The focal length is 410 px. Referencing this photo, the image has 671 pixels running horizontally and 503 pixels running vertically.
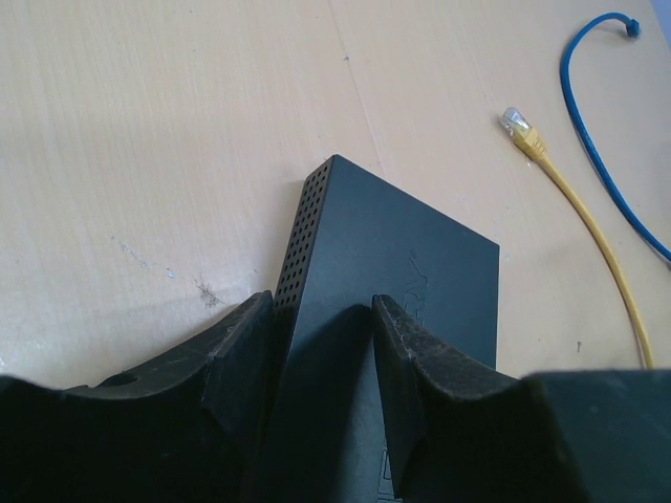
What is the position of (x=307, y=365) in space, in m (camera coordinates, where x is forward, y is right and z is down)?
(0.134, -0.010, 0.035)

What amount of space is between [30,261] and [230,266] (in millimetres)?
61

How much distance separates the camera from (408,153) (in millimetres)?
223

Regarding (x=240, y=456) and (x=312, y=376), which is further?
(x=312, y=376)

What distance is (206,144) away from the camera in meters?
0.162

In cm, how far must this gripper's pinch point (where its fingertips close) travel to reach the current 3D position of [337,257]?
1.7

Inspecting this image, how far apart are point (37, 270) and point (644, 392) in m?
0.147

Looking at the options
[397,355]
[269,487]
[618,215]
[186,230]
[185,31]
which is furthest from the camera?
[618,215]

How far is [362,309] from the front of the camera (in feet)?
0.494

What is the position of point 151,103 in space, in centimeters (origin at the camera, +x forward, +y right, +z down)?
(15.5, -7.1, -5.9)

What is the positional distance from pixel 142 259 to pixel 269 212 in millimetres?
53

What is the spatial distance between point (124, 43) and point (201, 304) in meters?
0.105

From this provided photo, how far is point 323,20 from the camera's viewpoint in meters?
0.216

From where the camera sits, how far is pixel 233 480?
10.1 centimetres

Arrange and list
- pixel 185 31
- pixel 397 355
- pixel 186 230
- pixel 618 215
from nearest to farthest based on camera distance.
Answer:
pixel 397 355 < pixel 186 230 < pixel 185 31 < pixel 618 215

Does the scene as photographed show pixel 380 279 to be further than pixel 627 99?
No

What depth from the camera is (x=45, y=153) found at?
0.132 metres

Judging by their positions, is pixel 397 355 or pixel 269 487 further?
pixel 269 487

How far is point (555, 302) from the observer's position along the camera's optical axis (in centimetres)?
26.0

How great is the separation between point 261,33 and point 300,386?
161 mm

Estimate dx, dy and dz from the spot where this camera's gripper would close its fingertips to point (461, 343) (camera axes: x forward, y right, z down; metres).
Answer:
(0.024, 0.058, 0.020)

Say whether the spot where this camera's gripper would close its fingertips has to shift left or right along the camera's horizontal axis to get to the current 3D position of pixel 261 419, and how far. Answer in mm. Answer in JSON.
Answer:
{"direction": "left", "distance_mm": 18}

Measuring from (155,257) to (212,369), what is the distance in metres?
0.071

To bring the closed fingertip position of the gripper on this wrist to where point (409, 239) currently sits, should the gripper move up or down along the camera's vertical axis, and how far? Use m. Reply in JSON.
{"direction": "up", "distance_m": 0.024}

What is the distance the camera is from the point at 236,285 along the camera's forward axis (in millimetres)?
154

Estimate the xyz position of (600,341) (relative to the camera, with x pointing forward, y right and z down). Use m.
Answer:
(0.276, 0.178, 0.057)

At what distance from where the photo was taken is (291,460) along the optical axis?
4.89 inches
